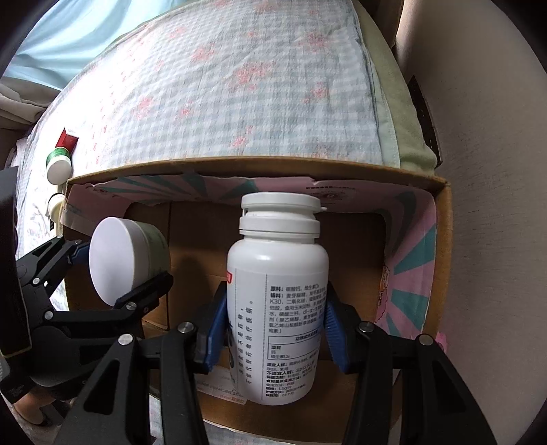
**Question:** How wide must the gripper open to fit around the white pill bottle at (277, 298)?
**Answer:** 1.9 inches.

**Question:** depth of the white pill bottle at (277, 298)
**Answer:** 3.3 inches.

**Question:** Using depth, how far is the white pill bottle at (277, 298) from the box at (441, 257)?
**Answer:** 3.2 inches.

